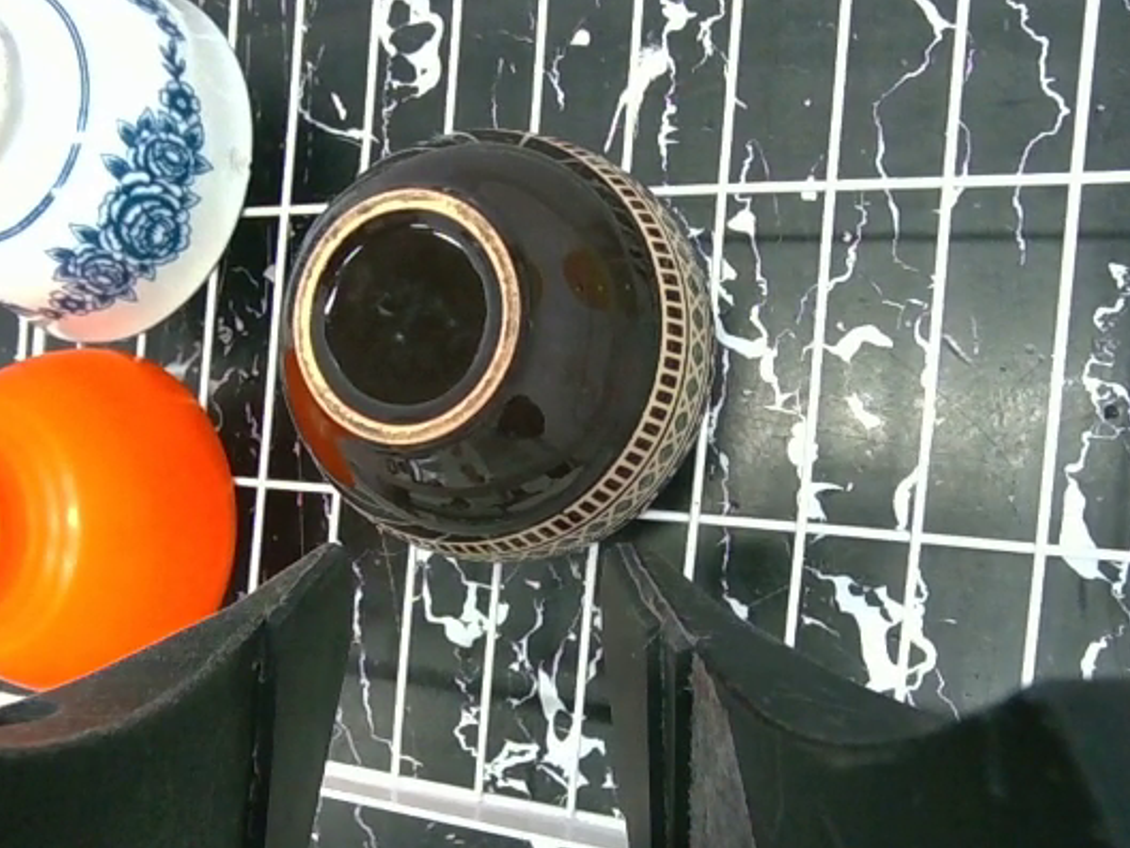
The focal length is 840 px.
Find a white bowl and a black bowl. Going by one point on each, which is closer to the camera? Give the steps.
White bowl: at (63, 110), depth: about 22.4 cm
Black bowl: at (494, 334), depth: about 16.9 cm
Compare the depths: 16.9 < 22.4
Closer: black bowl
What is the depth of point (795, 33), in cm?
24.9
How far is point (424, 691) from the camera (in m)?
0.287
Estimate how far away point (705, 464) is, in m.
0.256
